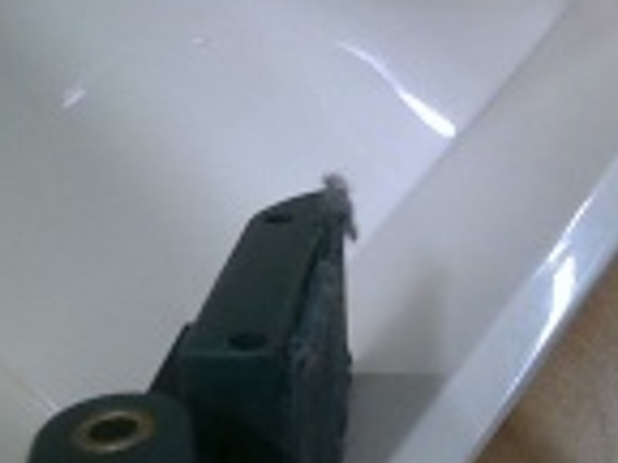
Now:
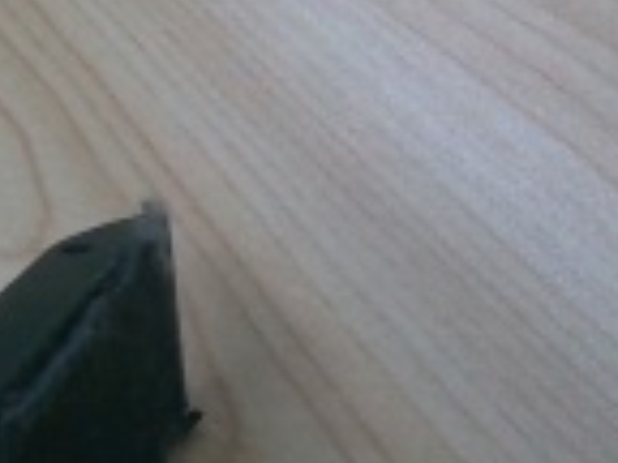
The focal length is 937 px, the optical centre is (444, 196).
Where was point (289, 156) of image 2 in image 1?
out of view
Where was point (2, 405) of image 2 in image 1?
on the gripper
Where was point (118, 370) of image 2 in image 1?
on the gripper
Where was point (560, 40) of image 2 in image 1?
out of view
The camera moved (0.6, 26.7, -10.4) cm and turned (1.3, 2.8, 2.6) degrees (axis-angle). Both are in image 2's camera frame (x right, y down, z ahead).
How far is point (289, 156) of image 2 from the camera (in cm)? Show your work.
In image 1: out of view, so can't triangulate
Estimated depth ~ 12.5 cm
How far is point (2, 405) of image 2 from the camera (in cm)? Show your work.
In image 1: it moves with the camera, so can't triangulate
Estimated depth ~ 6.0 cm
